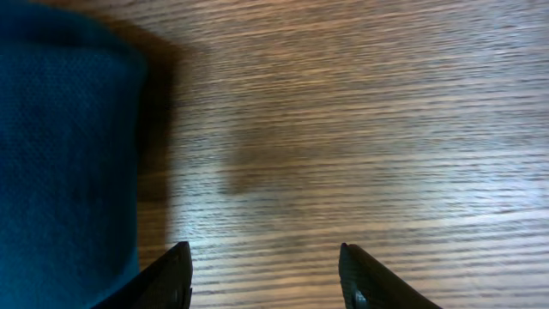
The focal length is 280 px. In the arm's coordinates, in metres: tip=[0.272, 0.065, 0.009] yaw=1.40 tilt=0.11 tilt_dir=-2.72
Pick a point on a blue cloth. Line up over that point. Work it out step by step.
Blue cloth: pixel (73, 69)
Where the gripper would land: (275, 220)
Gap right in the picture: about -0.057 m
Gap up in the picture: about 0.060 m
Picture right, in the arm's axes = (cos(yaw), sin(yaw)) = (cos(1.40), sin(1.40)) = (0.170, 0.985)
Picture up, in the arm's axes = (-sin(yaw), cos(yaw)) = (-0.985, 0.170)
Move = gap right * picture right + gap up * picture up = -0.057 * (0.170, 0.985) + 0.060 * (-0.985, 0.170) = (-0.069, -0.046) m
Goal = tip + move = (0.272, 0.065) + (-0.069, -0.046) = (0.203, 0.019) m
Length of the move = sqrt((-0.069)^2 + (-0.046)^2) = 0.083 m
Lined up already (within 0.02 m)? 0.083 >= 0.02, so no
